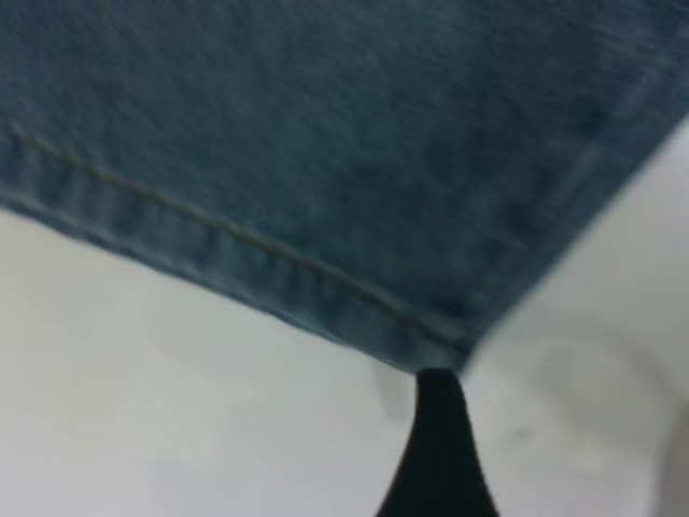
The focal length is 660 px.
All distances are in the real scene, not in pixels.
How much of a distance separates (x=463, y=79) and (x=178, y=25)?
0.06 meters

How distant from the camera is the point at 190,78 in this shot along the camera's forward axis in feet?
0.49

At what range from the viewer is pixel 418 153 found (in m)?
0.15

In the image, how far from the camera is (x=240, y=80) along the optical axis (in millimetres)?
149

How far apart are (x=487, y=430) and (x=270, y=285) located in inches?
2.83

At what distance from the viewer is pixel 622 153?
148 millimetres

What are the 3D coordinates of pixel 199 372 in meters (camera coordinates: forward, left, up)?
(0.179, 0.041, -0.029)

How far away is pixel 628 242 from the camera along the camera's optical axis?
15.8 centimetres

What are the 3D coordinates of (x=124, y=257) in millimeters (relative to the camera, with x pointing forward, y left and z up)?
(167, 57, 2)

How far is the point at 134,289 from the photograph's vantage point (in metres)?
0.17

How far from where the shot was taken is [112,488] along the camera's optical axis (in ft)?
0.65

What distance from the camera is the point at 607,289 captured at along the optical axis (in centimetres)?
16.3

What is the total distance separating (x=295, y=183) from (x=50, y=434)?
4.15 inches

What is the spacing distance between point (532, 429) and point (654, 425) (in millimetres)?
31

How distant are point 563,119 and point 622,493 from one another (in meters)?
0.11

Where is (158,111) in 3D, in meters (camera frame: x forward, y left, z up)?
(0.154, 0.045, 0.036)

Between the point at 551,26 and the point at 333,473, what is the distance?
13.0 centimetres

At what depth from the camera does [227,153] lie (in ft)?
0.51
